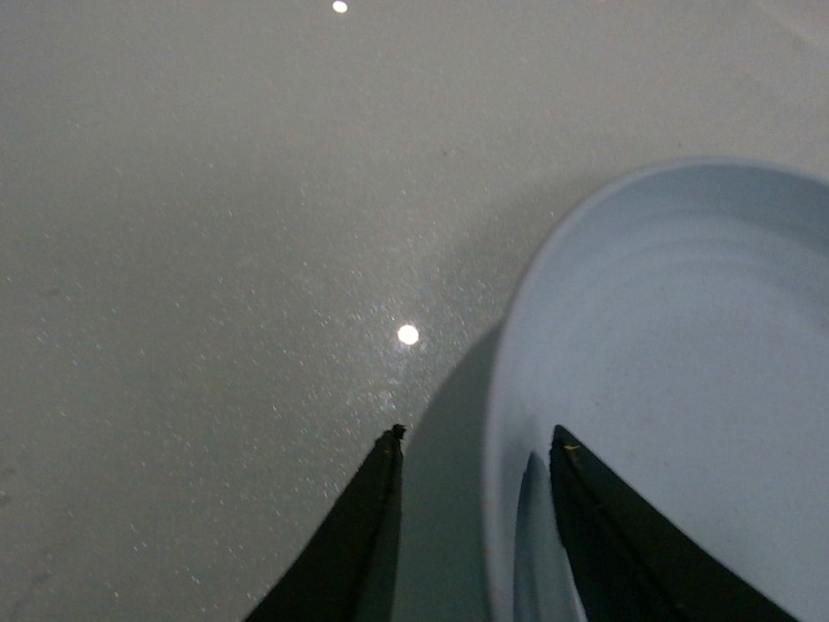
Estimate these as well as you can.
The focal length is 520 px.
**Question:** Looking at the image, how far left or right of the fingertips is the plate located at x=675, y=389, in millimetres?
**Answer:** Approximately 58 millimetres to the right.

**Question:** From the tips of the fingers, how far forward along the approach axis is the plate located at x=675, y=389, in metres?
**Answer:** Roughly 0.028 metres.

